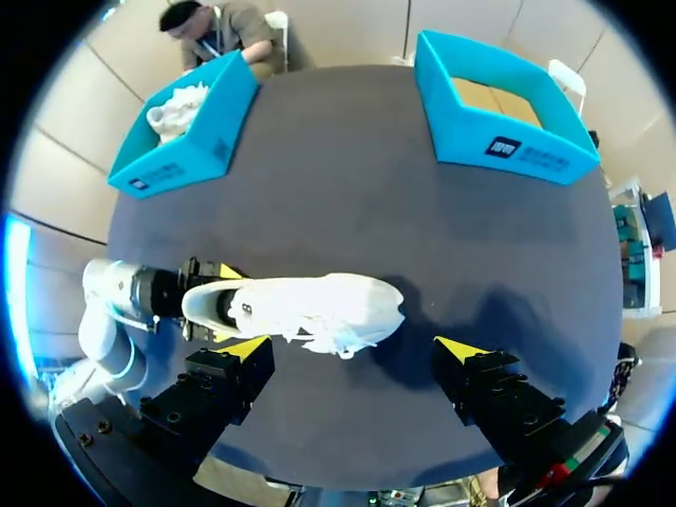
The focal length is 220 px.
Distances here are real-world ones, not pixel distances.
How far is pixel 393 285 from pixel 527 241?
272mm

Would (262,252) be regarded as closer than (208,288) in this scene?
No

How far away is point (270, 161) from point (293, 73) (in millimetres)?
315

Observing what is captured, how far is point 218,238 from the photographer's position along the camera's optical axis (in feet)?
1.164

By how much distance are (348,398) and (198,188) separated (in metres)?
0.501

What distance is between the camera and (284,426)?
0.295m

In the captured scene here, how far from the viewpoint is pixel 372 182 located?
1.152 ft

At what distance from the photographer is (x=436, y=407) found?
0.287 meters

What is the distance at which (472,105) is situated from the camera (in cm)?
36.4

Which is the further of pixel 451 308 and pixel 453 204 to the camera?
pixel 453 204

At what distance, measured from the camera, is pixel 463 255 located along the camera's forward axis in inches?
12.72

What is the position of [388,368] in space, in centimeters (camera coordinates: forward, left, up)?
(30.4, -5.3, -16.3)

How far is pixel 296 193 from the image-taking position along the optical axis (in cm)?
35.7

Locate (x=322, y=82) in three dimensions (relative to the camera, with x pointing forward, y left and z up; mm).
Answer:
(405, 73, 423)

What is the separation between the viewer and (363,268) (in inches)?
12.99

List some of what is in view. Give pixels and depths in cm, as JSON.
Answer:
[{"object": "shoe", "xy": [307, 306], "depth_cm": 24.5}]

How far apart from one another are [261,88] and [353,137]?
0.336 metres

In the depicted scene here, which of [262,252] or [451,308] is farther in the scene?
[262,252]
